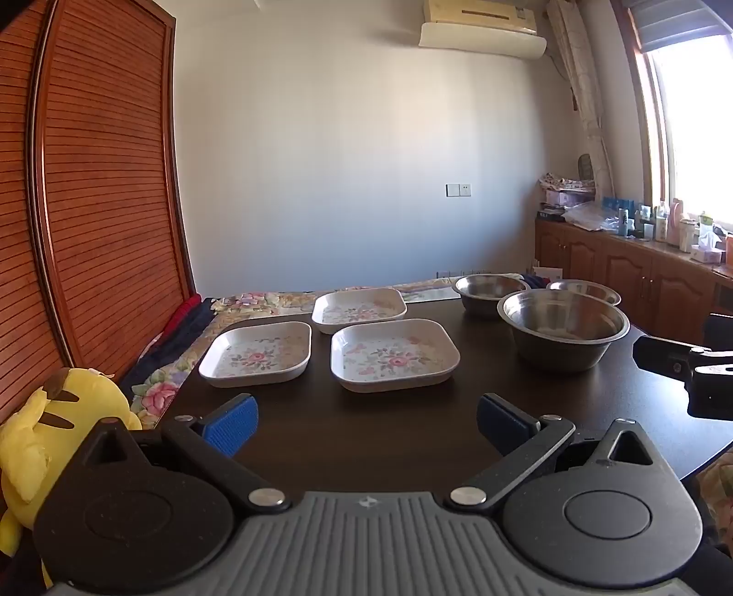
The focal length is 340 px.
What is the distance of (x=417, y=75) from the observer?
1.768 meters

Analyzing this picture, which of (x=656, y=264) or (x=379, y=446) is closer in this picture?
(x=379, y=446)

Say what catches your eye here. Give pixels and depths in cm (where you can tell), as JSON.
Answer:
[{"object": "wooden wardrobe", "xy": [101, 183], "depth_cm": 67.9}, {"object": "floral-covered bed", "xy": [256, 300], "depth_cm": 142.2}, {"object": "low cabinet", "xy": [641, 275], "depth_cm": 117.4}, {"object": "dark table", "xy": [366, 440], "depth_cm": 27.9}, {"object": "yellow plush toy", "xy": [50, 436]}]

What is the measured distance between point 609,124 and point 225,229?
2586 mm

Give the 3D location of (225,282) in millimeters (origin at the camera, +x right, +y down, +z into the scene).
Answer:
(-998, -252, 2192)

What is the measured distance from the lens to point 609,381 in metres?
0.310

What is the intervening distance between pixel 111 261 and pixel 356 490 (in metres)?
0.949

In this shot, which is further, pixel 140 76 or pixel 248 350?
pixel 140 76

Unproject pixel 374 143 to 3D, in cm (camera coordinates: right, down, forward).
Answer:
(1.7, -109.0, 192.5)

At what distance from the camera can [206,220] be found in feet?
6.673

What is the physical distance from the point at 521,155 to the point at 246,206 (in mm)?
1850

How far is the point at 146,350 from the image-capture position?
0.907 meters

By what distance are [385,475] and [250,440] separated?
0.128 m

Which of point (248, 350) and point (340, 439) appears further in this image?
point (248, 350)

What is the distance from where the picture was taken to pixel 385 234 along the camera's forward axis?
2.128 m

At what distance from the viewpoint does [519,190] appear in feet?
6.698

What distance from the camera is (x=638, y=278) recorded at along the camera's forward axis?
3.917 feet

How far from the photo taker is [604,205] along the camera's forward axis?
5.320 ft
